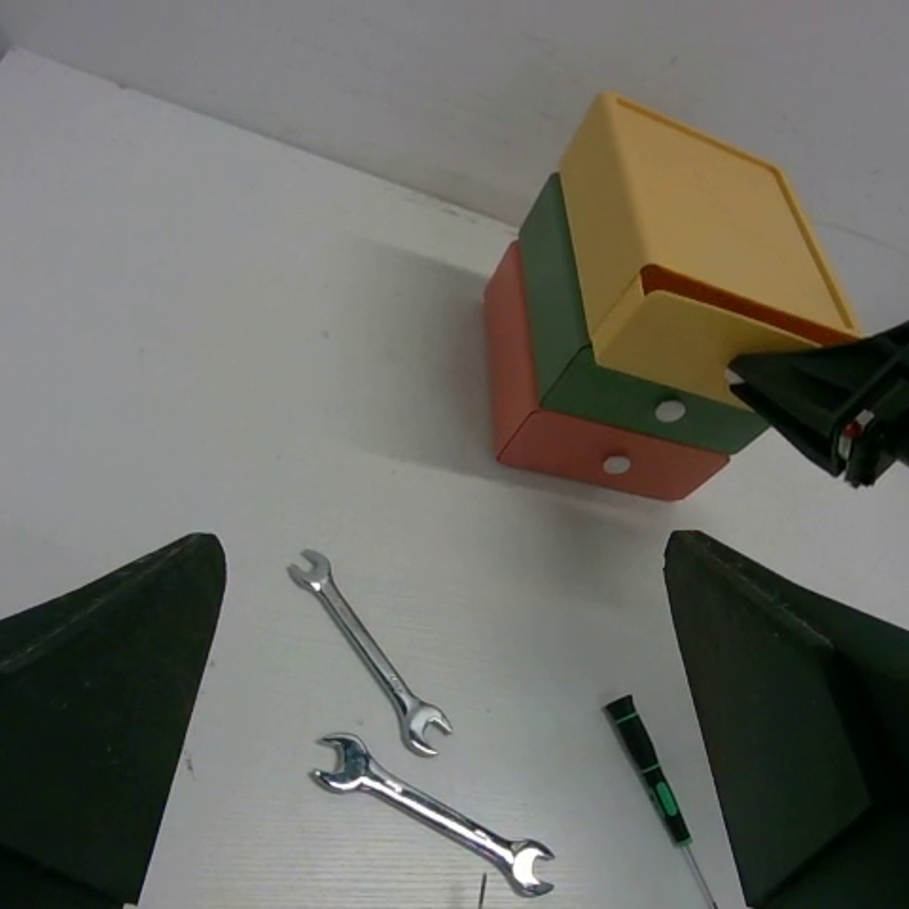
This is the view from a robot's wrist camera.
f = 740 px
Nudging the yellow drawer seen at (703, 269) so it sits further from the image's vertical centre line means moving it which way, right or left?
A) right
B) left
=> A
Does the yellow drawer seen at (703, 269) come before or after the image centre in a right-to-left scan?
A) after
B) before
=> B
